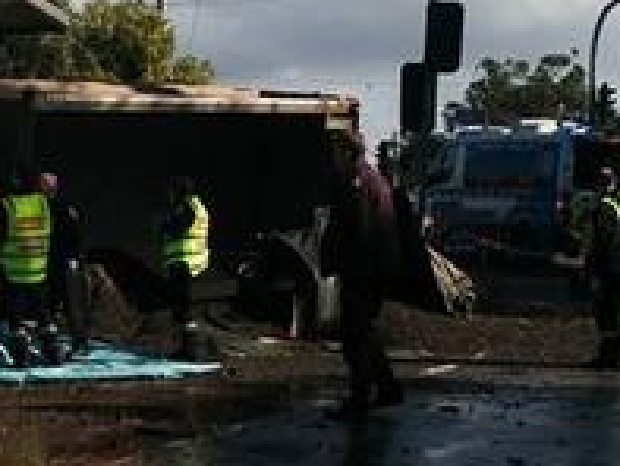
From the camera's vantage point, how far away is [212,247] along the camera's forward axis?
20.5 meters

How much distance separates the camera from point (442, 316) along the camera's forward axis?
1852cm

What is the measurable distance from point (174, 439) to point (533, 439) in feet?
6.93

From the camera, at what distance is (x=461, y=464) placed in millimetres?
10283

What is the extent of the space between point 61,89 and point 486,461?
765 cm

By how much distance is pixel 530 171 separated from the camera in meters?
28.5

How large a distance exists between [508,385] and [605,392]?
0.70 meters

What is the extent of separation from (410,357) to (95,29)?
28.2 meters

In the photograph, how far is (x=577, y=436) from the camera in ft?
37.5

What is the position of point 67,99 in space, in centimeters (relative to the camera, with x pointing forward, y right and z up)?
(1666, -217, 119)

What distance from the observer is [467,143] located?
2965 centimetres

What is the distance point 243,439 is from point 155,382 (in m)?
2.70

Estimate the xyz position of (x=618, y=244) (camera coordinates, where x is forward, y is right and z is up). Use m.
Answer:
(15.69, 2.48, -0.08)

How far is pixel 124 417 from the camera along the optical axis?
37.8ft

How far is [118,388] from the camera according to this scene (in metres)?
12.9

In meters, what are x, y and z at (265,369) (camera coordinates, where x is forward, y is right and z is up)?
(14.46, -0.34, -1.04)

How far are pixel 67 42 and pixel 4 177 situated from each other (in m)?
28.0

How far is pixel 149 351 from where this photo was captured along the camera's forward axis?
15118 mm
